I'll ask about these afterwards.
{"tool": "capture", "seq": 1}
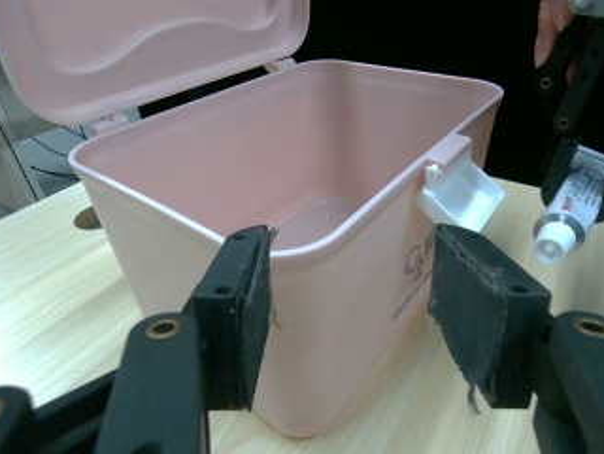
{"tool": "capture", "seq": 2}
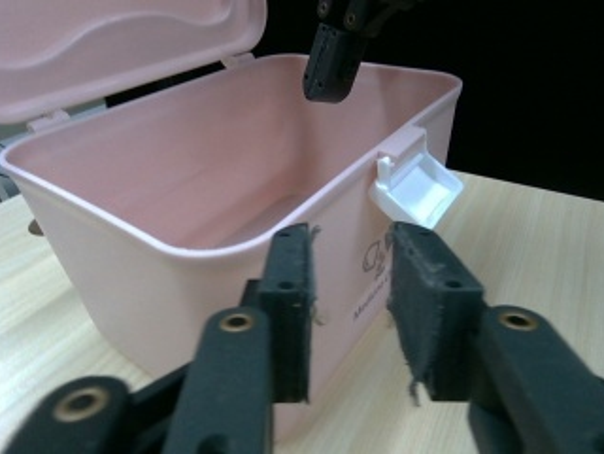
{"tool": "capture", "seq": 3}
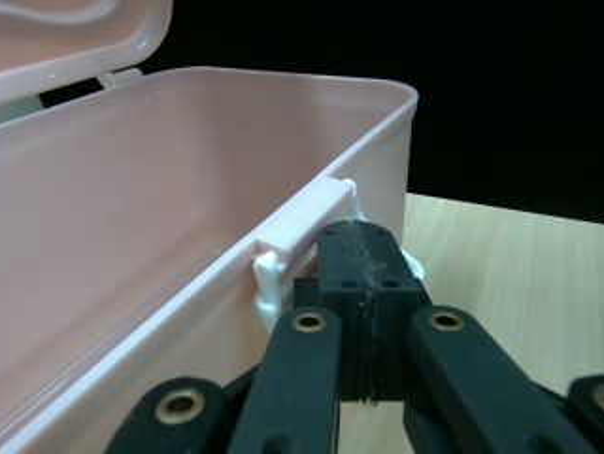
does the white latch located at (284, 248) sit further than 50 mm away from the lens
Yes
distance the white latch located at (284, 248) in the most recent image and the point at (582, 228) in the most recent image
The segment joining the white latch located at (284, 248) in the most recent image and the point at (582, 228) in the most recent image has a length of 296 mm.
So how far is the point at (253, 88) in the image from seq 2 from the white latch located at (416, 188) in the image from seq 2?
The point at (253, 88) in the image from seq 2 and the white latch located at (416, 188) in the image from seq 2 sit about 183 mm from each other.
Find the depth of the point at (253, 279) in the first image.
The point at (253, 279) in the first image appears at a camera distance of 84 mm.
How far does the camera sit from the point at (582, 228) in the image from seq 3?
The range from the camera to the point at (582, 228) in the image from seq 3 is 289 mm.
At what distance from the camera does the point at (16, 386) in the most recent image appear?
From where the picture was taken, the point at (16, 386) in the most recent image is about 209 mm away.
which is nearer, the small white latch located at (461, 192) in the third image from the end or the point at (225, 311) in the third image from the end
For the small white latch located at (461, 192) in the third image from the end versus the point at (225, 311) in the third image from the end, closer to the camera is the point at (225, 311) in the third image from the end.
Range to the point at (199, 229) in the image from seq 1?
The point at (199, 229) in the image from seq 1 has a depth from the camera of 136 mm.
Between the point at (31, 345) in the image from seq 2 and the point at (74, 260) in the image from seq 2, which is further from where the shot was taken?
Seen from the camera, of the point at (74, 260) in the image from seq 2 and the point at (31, 345) in the image from seq 2 the further one is the point at (31, 345) in the image from seq 2.
